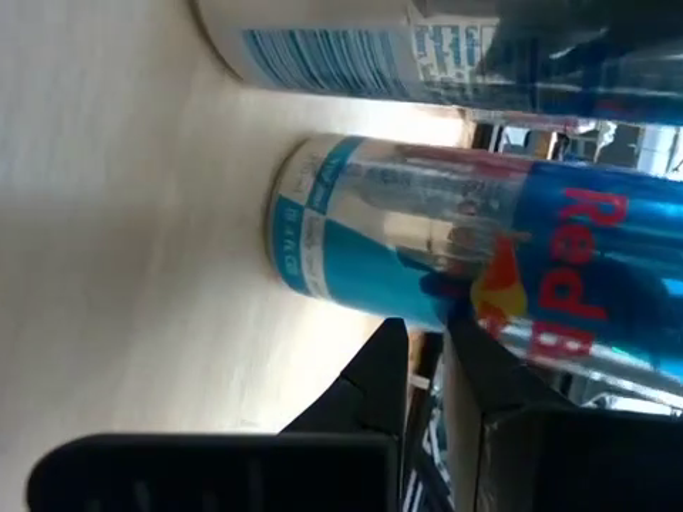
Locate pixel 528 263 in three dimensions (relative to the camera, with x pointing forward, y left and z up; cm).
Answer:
(10.3, -4.3, -0.2)

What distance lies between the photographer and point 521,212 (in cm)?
10.6

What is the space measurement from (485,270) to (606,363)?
33 mm

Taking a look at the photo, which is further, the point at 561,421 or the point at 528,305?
the point at 528,305

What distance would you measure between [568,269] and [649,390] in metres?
0.03

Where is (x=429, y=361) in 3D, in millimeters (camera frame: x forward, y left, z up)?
(492, -95, -114)

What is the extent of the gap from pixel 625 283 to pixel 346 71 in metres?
0.07

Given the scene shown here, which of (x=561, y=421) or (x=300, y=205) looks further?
(x=300, y=205)

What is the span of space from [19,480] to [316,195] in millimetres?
90

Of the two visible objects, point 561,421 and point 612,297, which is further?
point 612,297

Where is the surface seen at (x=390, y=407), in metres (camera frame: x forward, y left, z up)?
(0.063, -0.007, -0.021)

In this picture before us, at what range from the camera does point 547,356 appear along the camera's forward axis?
103mm

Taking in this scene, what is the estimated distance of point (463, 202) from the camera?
11.3 cm

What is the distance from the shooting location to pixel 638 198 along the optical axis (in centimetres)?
10.1

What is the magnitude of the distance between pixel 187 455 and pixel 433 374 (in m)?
0.48

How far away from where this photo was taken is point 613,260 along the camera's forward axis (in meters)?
0.10

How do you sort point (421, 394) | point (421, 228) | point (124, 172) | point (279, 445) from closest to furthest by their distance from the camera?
point (279, 445)
point (124, 172)
point (421, 228)
point (421, 394)

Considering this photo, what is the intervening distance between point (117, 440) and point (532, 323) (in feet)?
0.30

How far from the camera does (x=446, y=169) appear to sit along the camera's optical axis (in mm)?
120

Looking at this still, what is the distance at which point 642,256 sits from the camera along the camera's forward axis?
94 mm

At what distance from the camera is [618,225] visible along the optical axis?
3.87 inches

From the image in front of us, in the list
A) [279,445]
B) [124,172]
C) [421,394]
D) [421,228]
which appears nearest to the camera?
[279,445]

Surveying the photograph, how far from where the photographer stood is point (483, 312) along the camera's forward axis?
107 millimetres
